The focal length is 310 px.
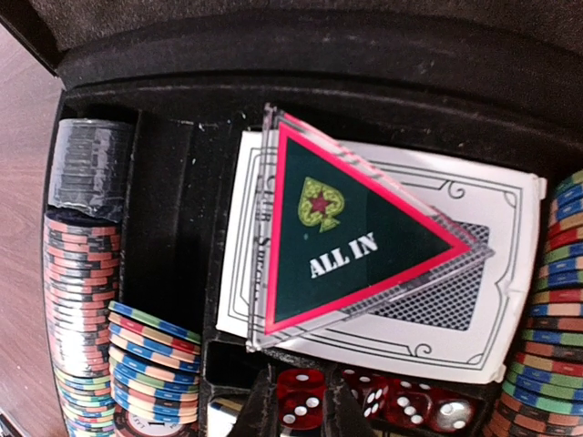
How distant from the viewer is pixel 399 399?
0.09m

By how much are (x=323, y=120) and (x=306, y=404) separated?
0.260 ft

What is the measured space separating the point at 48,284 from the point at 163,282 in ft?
0.17

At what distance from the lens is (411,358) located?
7.6cm

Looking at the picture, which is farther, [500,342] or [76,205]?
[76,205]

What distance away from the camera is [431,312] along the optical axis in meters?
0.07

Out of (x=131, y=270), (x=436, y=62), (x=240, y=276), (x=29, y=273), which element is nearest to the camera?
(x=436, y=62)

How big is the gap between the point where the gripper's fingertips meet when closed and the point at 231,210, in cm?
6.0

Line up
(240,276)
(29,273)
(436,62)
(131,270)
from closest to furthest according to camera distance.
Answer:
(436,62) → (240,276) → (131,270) → (29,273)

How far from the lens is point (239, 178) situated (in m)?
0.09

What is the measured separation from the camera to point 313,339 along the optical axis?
0.09 metres

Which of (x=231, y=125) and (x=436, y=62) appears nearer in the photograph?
(x=436, y=62)

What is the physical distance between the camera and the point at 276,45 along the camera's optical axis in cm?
7.4

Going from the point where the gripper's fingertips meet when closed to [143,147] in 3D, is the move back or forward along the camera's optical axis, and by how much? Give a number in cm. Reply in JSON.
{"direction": "forward", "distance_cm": 1.7}

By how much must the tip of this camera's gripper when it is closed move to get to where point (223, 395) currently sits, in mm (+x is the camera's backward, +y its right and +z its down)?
(-9, -29, 13)

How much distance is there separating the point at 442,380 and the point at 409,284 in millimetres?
35

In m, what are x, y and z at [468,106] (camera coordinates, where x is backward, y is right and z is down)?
(-0.062, 0.041, -0.026)

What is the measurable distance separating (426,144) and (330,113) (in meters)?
0.03

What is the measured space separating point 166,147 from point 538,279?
140 mm

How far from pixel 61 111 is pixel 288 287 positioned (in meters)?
0.13

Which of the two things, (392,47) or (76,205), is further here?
(76,205)

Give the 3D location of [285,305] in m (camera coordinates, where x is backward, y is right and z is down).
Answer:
(-0.082, -0.003, 0.024)

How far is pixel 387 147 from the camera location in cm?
7.8

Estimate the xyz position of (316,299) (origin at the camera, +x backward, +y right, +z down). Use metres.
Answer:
(-0.079, 0.005, 0.022)

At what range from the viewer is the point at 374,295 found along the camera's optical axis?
0.07 m

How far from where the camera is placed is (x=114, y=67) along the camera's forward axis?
0.303 feet

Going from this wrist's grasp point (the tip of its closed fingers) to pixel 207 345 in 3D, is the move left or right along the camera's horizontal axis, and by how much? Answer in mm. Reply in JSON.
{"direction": "left", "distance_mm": 33}
